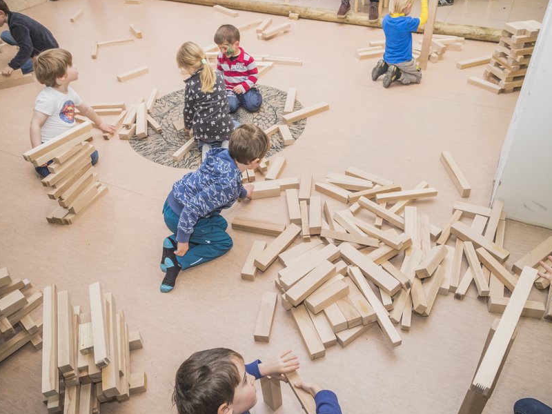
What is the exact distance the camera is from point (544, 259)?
135 inches

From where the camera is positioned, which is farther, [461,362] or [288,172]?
[288,172]

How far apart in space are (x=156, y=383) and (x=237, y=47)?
12.9 ft

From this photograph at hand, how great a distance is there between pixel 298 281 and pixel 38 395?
1812mm

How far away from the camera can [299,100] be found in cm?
572

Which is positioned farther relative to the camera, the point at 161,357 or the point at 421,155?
the point at 421,155

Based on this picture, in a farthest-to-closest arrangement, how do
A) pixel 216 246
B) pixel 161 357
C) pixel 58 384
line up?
pixel 216 246, pixel 161 357, pixel 58 384

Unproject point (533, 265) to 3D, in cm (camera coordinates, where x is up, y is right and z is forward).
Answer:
(-45, 199, 337)

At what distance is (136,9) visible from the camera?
9001mm

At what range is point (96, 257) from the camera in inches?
150

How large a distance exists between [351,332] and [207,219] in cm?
143

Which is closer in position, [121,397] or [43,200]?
[121,397]

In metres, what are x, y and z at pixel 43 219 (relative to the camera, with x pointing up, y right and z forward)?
(-0.11, -2.15, 4.25)

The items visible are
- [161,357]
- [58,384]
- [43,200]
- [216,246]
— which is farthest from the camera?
[43,200]

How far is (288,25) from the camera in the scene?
7648 millimetres

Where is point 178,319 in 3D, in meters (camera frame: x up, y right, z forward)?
(-0.81, -0.71, 3.29)

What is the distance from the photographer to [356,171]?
4.37 m

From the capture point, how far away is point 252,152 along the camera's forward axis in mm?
3255

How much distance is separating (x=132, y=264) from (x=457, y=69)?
5102 millimetres

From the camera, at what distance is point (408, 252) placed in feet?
11.6

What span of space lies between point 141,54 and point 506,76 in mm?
5373

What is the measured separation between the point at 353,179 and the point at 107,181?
2495mm

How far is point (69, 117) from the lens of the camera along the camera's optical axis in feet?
15.1
